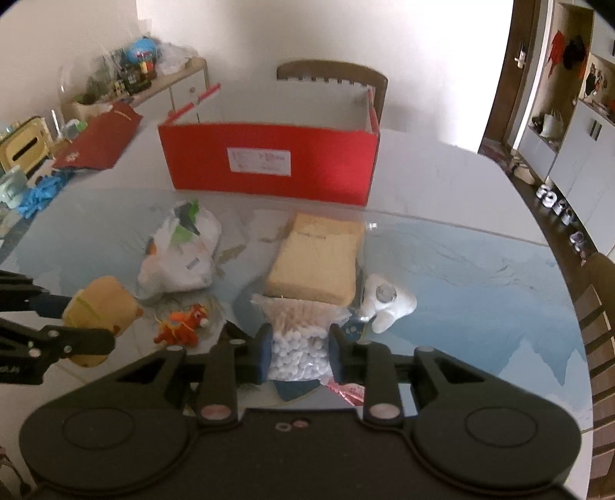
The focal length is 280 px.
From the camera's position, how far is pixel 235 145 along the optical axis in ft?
1.039

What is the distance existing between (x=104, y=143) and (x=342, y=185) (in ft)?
1.691

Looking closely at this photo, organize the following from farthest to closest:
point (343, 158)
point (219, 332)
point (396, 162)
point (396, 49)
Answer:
point (396, 49)
point (396, 162)
point (343, 158)
point (219, 332)

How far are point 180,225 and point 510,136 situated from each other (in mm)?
3267

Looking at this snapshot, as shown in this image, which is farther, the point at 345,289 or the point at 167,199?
the point at 167,199

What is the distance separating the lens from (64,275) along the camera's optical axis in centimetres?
28.4

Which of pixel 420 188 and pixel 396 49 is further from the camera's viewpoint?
pixel 396 49

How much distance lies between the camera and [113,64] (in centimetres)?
74.2

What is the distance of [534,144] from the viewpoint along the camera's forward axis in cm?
183.5

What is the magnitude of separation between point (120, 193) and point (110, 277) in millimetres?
300

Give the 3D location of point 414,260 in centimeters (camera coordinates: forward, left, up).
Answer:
(30.5, -12.8, 0.2)

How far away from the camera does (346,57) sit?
3.027 ft

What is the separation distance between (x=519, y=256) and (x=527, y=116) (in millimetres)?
2835

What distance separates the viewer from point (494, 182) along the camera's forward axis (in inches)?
16.95

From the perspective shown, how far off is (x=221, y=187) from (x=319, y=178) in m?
0.136

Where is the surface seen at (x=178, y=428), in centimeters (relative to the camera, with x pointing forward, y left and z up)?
(4.8, 2.5, -3.4)

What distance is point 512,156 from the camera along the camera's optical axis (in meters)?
2.127

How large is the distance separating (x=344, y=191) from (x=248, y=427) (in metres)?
0.328

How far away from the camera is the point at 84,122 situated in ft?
1.887

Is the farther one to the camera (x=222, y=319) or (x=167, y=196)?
(x=167, y=196)

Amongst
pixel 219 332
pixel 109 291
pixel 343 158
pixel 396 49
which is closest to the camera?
pixel 109 291

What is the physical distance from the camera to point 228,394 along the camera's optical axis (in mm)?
64

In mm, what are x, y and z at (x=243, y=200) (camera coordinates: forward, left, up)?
(371, 76, 82)
